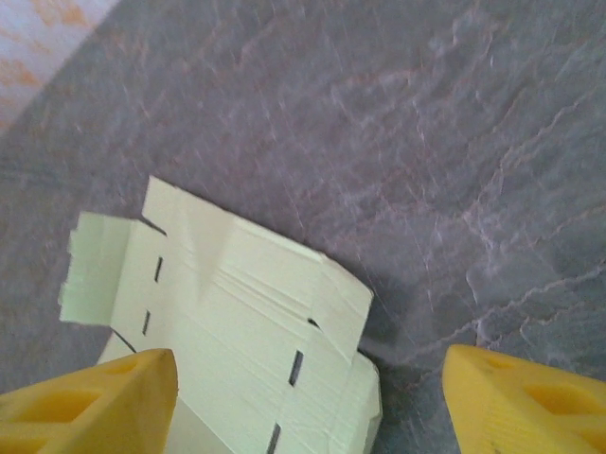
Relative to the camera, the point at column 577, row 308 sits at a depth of 12.9 centimetres.
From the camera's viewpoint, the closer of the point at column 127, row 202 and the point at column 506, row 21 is the point at column 506, row 21.
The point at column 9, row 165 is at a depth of 54.8 centimetres.
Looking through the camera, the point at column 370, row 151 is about 18.4 centimetres away.
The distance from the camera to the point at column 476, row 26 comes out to 15.8 centimetres.
